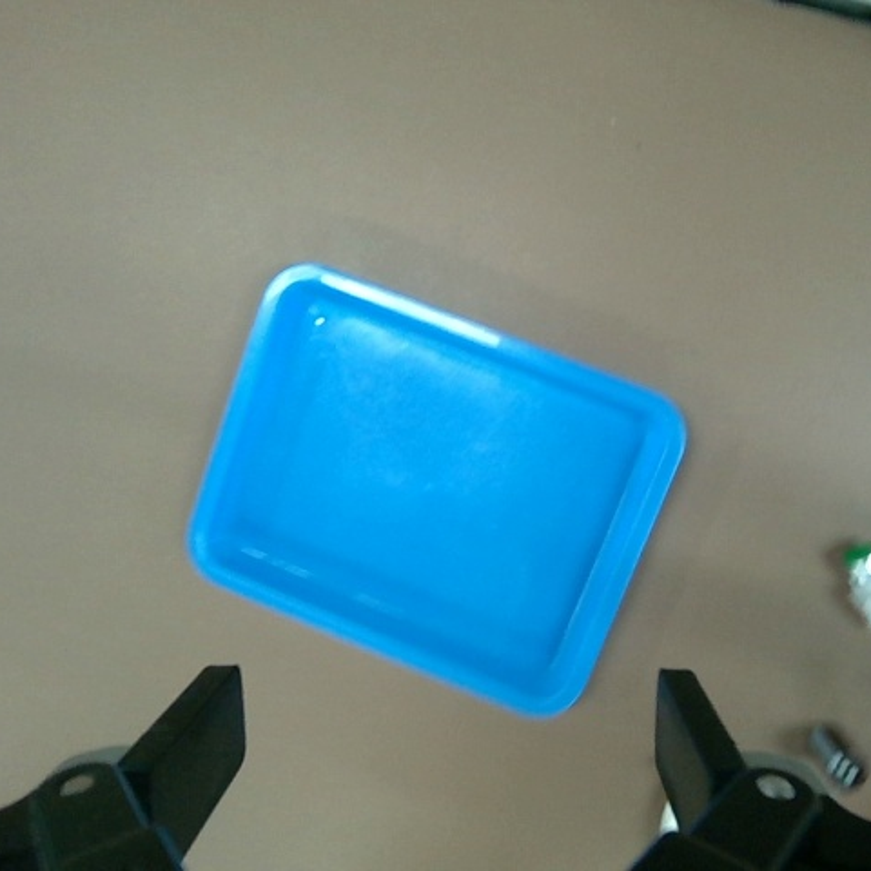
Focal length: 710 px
* **distance from camera to the blue tray:** 0.560 m.
* **the blue tray width, estimated:** 0.333 m.
